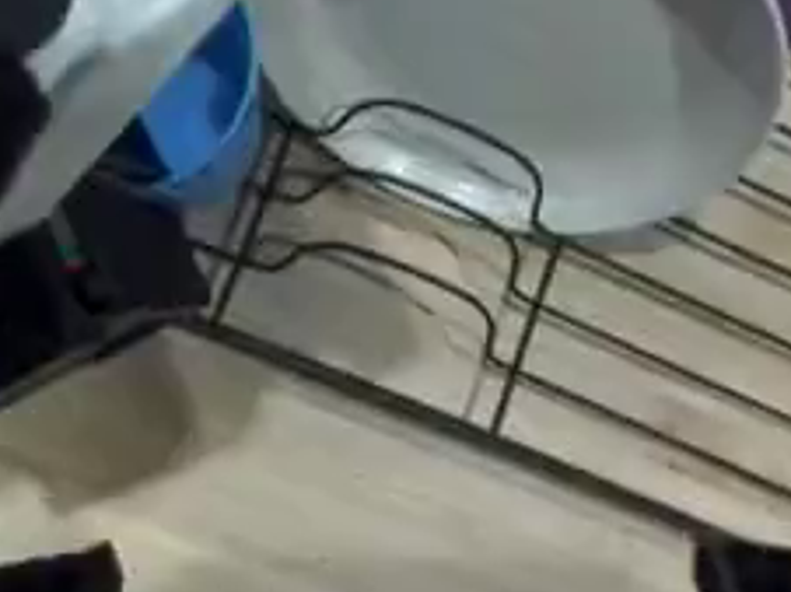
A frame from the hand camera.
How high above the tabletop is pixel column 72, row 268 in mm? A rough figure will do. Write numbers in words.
two hundred twenty-two millimetres
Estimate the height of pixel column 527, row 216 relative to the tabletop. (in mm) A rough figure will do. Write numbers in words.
sixteen millimetres
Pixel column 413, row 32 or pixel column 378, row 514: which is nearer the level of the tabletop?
pixel column 378, row 514
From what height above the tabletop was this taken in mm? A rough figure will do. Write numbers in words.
four hundred sixty-seven millimetres
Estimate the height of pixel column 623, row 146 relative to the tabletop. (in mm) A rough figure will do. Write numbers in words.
fifty-six millimetres
